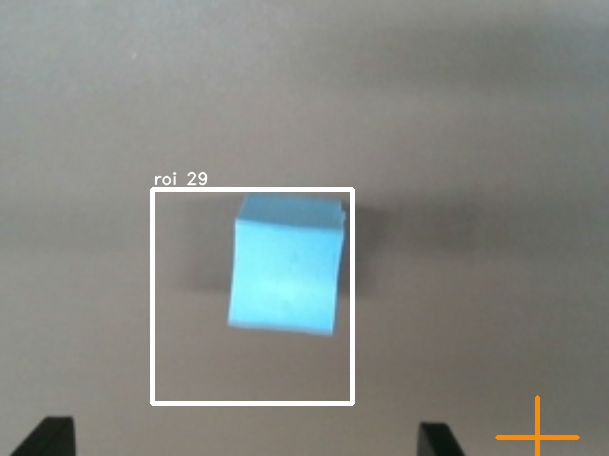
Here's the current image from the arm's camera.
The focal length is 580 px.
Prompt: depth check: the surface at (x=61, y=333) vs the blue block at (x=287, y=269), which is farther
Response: the surface at (x=61, y=333)

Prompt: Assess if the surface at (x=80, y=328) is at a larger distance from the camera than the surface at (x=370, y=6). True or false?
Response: true

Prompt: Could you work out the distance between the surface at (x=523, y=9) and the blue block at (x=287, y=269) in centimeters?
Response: ~19.0 centimeters

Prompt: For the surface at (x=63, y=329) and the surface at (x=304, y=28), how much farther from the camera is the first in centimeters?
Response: ~6.6 centimeters

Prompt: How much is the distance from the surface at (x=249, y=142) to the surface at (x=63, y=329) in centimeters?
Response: ~18.4 centimeters

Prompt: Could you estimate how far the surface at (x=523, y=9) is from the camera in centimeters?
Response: ~31.9 centimeters

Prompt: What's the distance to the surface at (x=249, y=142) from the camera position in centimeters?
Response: ~34.7 centimeters

